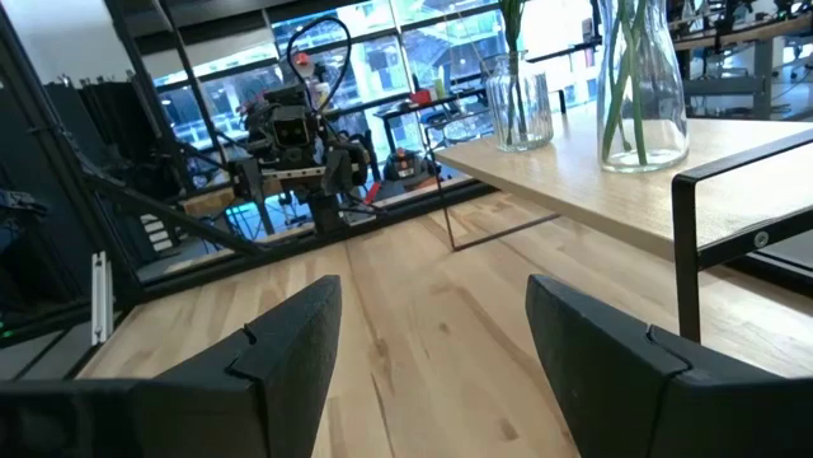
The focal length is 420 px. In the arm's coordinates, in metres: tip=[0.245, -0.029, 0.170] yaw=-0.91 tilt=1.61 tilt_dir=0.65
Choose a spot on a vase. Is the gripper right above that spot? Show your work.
Vase: at (642, 107)
Going straight down, the gripper lands: below the image
Error right in the image ≈ 0.153 m
Error up in the image ≈ 0.187 m
Image right, in the arm's axes = (cos(yaw), sin(yaw)) = (cos(-0.91), sin(-0.91)) = (0.614, -0.790)
Image up, in the arm's axes = (-sin(yaw), cos(yaw)) = (0.790, 0.614)
Move = error right × image right + error up × image up = 0.153 × (0.614, -0.790) + 0.187 × (0.790, 0.614) = (0.242, -0.006) m
New position = tip + move = (0.245, -0.029) + (0.242, -0.006) = (0.487, -0.035) m
Length of the move = √(0.242² + (-0.006)²) = 0.242 m
Lined up (within 0.02 m)? 0.242 ≥ 0.02, so no
